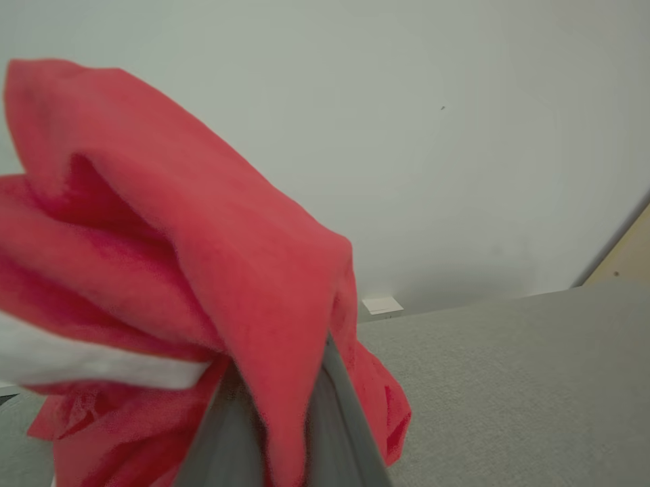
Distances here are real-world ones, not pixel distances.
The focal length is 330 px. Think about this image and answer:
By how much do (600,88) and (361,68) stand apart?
1.198 feet

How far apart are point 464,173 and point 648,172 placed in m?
0.390

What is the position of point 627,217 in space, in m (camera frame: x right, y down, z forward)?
(0.574, -0.049, 0.666)

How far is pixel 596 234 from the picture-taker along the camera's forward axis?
0.668 metres

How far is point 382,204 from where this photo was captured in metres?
0.485

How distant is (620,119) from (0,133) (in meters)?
0.799

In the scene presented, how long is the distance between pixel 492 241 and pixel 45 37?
25.38 inches

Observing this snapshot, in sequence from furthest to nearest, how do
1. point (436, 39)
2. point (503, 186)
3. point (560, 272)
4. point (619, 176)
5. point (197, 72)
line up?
point (560, 272) > point (619, 176) > point (503, 186) > point (436, 39) > point (197, 72)

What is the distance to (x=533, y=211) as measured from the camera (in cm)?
58.3

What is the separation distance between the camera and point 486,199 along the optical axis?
54.1 centimetres

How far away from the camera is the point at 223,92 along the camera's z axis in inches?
13.42

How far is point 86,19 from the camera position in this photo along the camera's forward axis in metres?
0.270

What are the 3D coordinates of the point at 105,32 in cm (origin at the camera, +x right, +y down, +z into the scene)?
(-19.3, -18.7, 28.0)

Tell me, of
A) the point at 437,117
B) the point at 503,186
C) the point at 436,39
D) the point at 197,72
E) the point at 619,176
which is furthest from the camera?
the point at 619,176

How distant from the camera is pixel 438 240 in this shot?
55.8 cm

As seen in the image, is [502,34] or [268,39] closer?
[268,39]

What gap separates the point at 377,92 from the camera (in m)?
0.397

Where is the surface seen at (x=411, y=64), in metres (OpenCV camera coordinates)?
(0.095, -0.200, 0.393)

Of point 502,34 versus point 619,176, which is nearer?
point 502,34

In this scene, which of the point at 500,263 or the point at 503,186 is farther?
the point at 500,263

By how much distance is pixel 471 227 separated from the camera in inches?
22.18

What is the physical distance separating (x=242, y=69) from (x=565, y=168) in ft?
1.666

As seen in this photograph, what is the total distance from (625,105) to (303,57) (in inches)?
19.65
